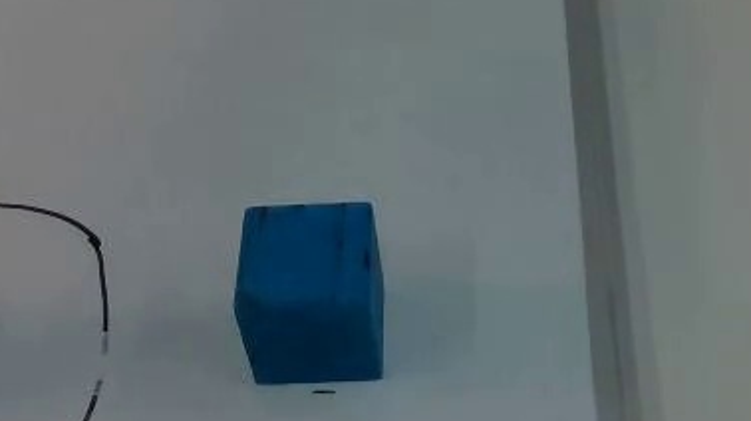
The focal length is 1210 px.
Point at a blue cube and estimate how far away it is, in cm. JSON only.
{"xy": [310, 277], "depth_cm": 42.9}
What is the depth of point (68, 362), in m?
0.48
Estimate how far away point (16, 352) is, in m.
0.48
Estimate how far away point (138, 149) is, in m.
0.55
